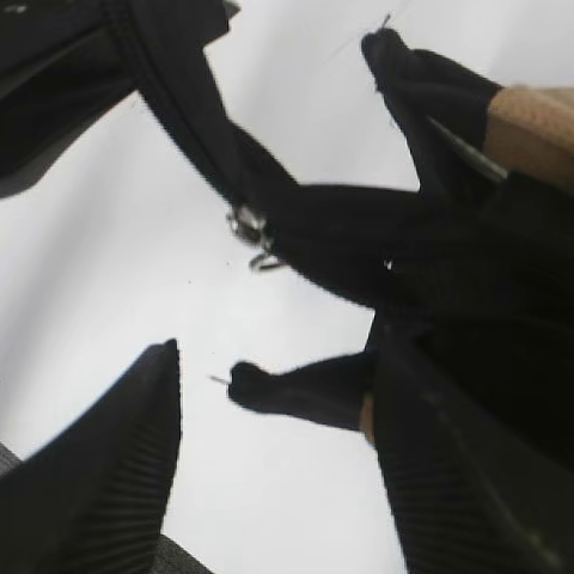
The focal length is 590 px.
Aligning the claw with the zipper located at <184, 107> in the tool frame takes 1.8 cm left and 5.4 cm up.
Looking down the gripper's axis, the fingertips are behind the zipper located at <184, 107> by 2.0 cm.
